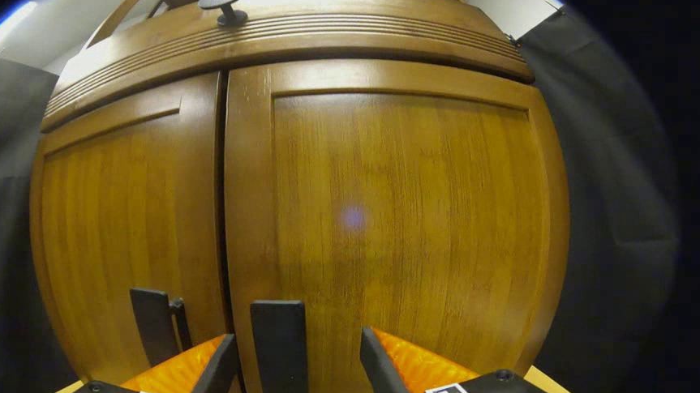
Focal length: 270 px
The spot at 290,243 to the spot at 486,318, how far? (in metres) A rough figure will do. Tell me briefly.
0.16 metres or so.
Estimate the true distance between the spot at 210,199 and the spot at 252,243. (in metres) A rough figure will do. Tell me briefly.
Around 0.04 metres.
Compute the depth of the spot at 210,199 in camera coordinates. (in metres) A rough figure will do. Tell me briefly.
0.15 metres from the camera.
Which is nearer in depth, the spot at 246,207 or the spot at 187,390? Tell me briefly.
The spot at 187,390 is closer.
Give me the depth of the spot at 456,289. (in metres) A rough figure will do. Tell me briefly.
Somewhere near 0.16 metres.
